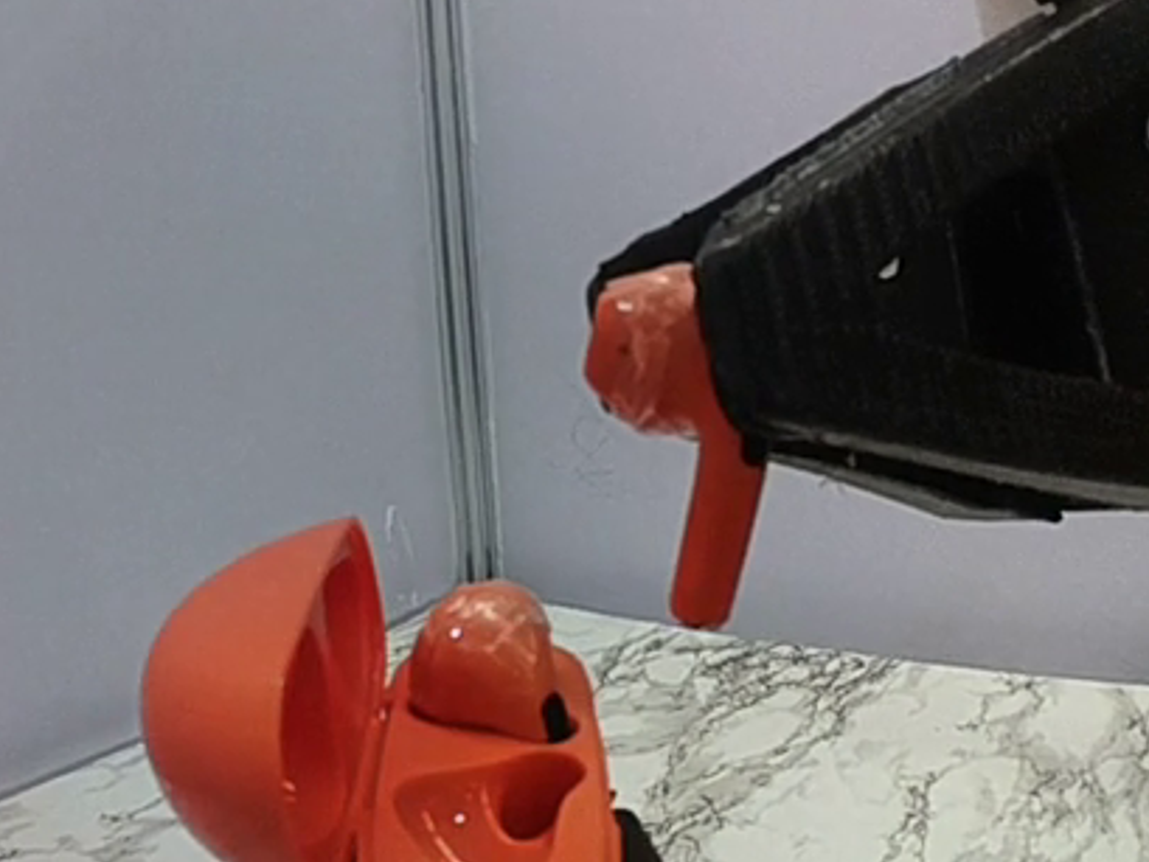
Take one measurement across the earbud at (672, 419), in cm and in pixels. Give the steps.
True size: about 3.1 cm
Edges: (622, 278), (735, 592)
Size in pixels = sqrt((735 - 622)^2 + (592 - 278)^2) = 334 px
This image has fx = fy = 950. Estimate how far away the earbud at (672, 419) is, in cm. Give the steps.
Depth = focal length * true size / size in pixels = 950 * 3.1 / 334 = 8.8 cm
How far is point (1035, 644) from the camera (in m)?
0.64
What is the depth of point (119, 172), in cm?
66.1
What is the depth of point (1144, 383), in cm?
9.2
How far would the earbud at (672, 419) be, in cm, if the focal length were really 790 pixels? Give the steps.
Depth = focal length * true size / size in pixels = 790 * 3.1 / 334 = 7.3 cm
